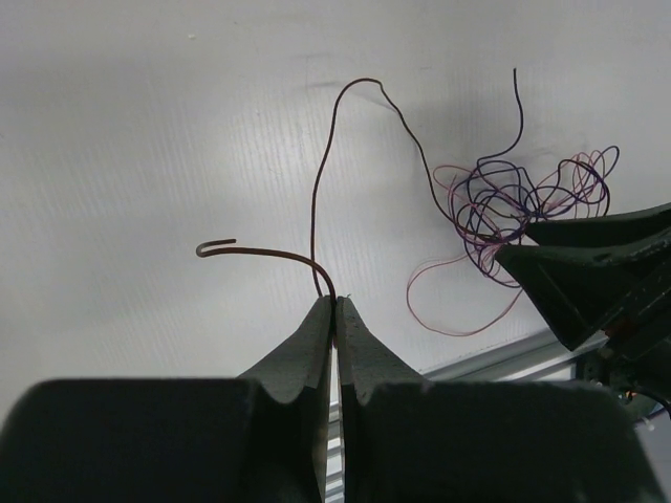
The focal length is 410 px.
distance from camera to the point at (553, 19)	13 inches
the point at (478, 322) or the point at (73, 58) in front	the point at (73, 58)
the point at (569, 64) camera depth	13 inches
